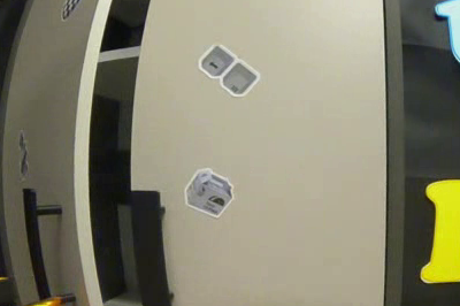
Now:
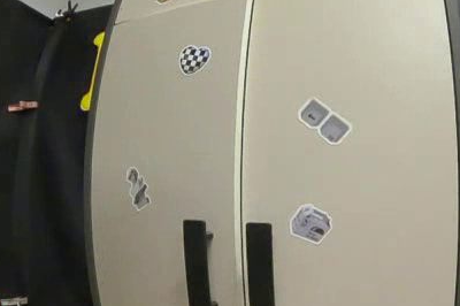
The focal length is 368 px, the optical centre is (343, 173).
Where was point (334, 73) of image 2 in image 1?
[246, 21]
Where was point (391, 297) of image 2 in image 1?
[306, 280]
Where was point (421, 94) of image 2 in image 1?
[344, 43]
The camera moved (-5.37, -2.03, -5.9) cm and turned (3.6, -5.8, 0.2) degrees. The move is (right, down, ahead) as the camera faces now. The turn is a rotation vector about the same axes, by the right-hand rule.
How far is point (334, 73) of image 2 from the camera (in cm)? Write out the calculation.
In image 1: (246, 21)
Lens distortion: too large to triangulate
Depth by eye ≈ 41.6 cm
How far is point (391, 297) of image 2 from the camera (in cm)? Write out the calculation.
In image 1: (306, 280)
Lens distortion: too large to triangulate
Depth by eye ≈ 38.5 cm
